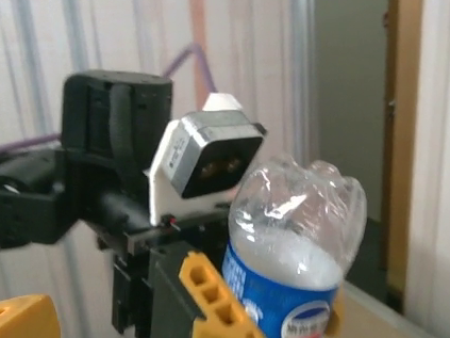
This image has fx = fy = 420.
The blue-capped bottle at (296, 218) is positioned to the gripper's right.
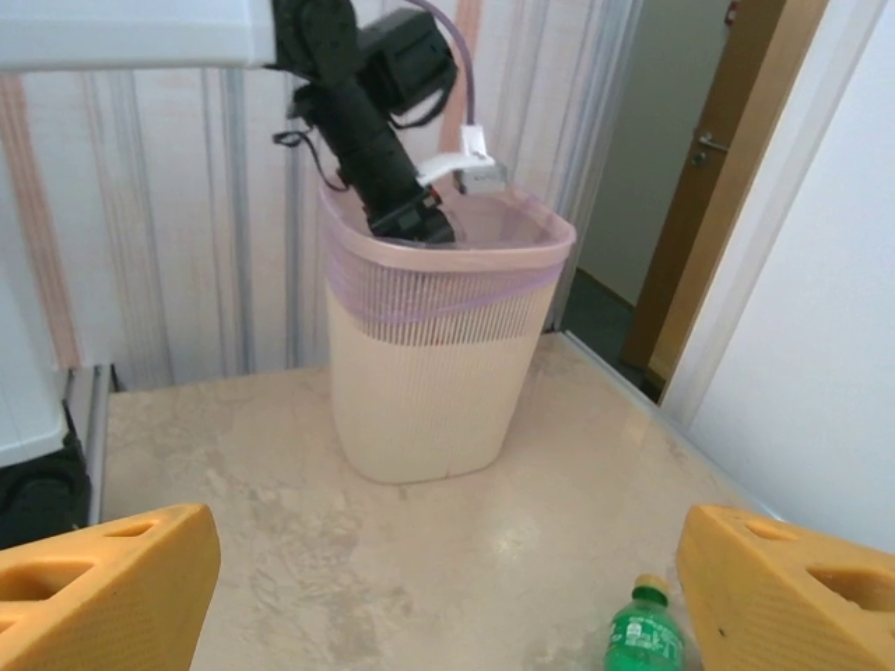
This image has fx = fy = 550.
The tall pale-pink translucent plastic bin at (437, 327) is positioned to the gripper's left.
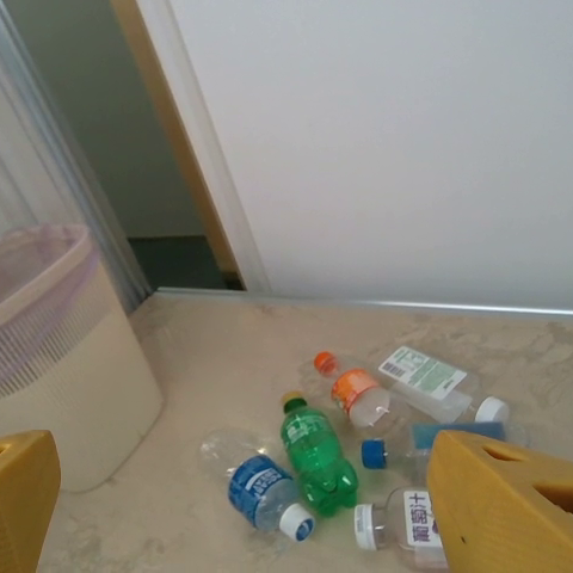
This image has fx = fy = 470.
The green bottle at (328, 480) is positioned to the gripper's right.
